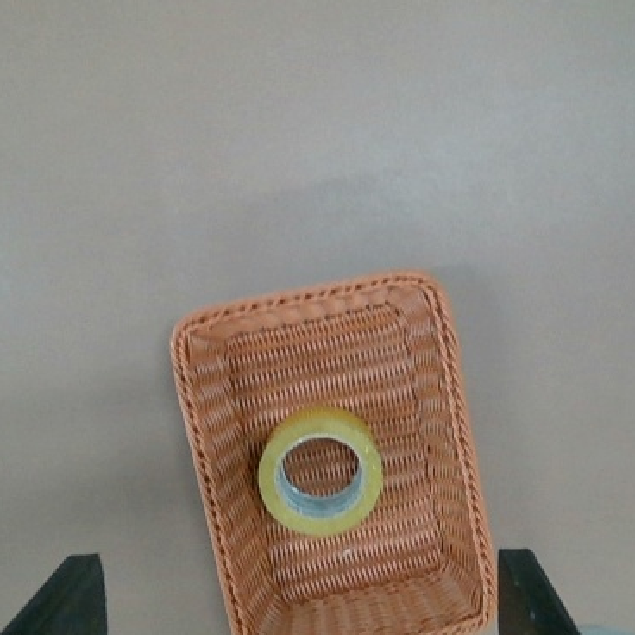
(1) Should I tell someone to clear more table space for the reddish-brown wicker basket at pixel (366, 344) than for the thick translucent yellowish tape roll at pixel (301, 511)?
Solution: yes
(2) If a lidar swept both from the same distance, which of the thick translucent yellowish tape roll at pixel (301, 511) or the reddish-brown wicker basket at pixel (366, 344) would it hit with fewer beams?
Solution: the thick translucent yellowish tape roll
